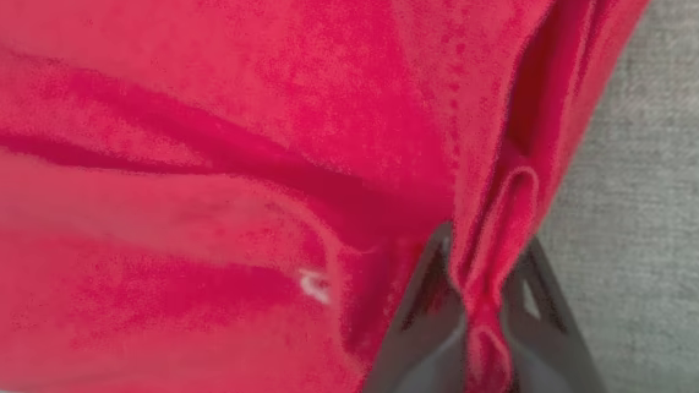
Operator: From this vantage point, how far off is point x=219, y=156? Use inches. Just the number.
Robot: 5.1
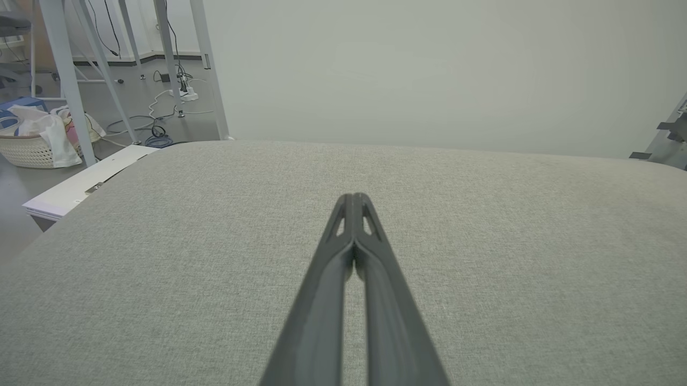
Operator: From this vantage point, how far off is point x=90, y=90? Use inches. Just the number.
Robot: 74.8
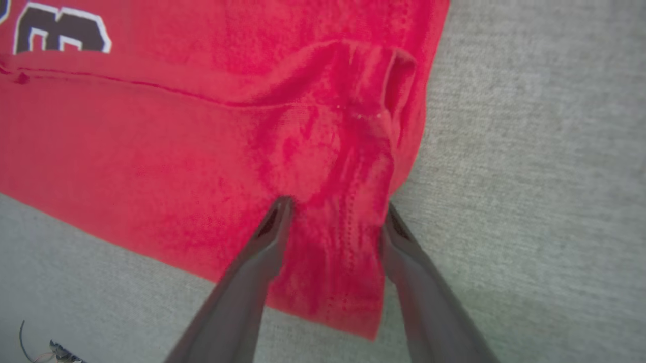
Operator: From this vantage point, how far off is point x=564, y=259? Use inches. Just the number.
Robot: 3.1
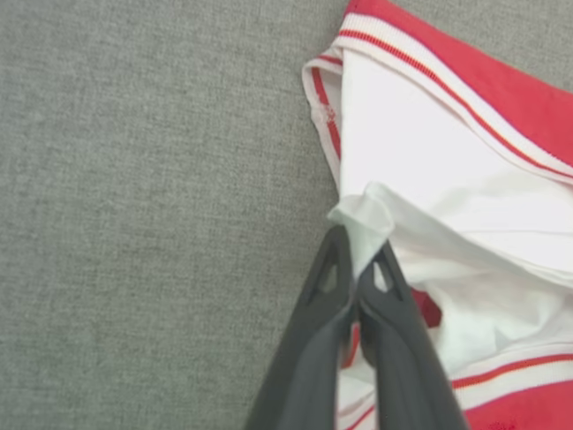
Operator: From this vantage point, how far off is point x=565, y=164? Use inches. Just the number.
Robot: 6.8
